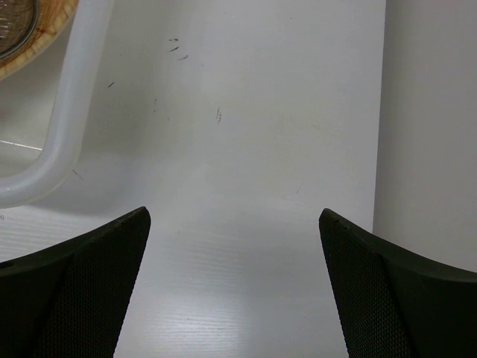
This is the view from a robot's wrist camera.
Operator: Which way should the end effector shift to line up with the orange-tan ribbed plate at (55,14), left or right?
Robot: Left
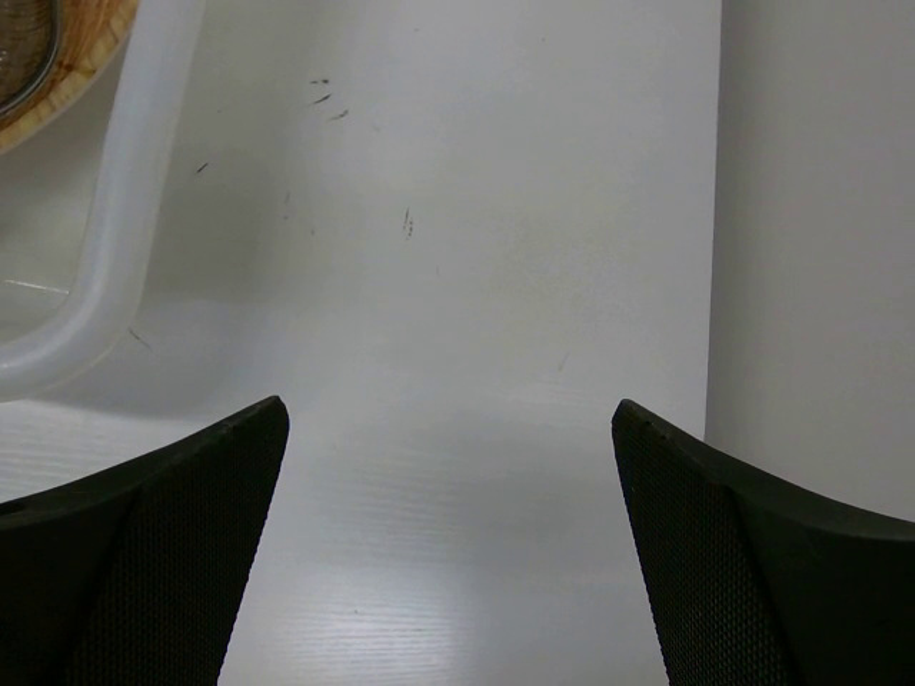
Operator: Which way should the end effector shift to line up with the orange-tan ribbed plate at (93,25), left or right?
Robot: Left
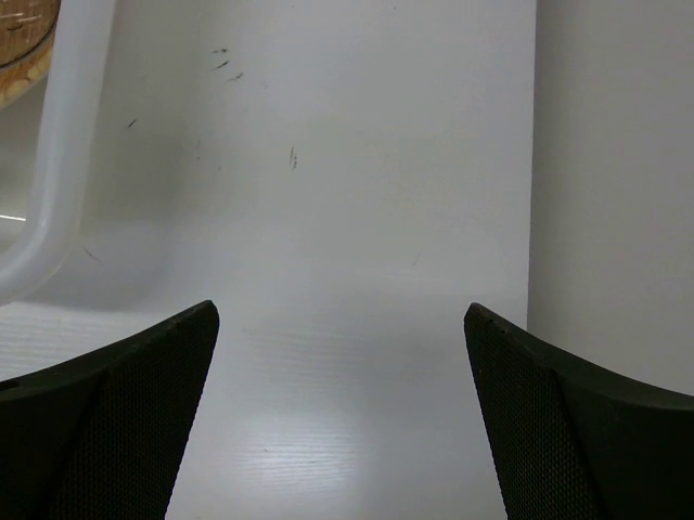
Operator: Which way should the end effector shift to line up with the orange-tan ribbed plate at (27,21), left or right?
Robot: Left
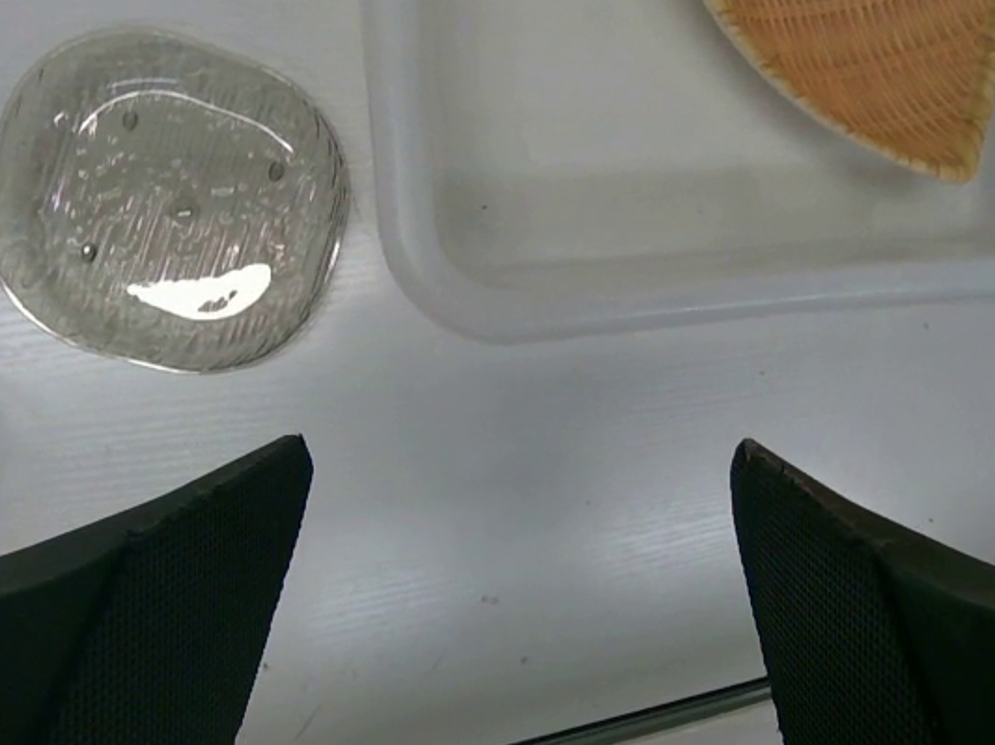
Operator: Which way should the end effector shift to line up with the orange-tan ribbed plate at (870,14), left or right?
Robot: Right
